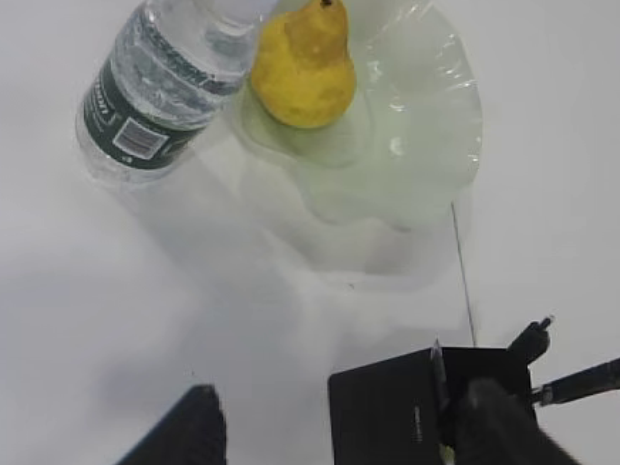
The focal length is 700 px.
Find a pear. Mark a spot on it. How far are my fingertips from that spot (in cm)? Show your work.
Where the fingertips would meet: at (339, 403), depth ≈ 12.1 cm
Pear: at (303, 74), depth ≈ 43.9 cm
Ahead = object depth − fingertip depth = 43.9 − 12.1 = 31.8 cm
Right of the fingertips ≈ -2.6 cm
Down from the fingertips ≈ -14.0 cm
Straight-line distance = √(ahead² + right² + down²) = √(31.8² + (-2.6)² + (-14.0)²) = 34.8 cm
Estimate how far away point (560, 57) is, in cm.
71.1
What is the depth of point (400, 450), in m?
0.380
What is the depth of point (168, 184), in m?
0.429
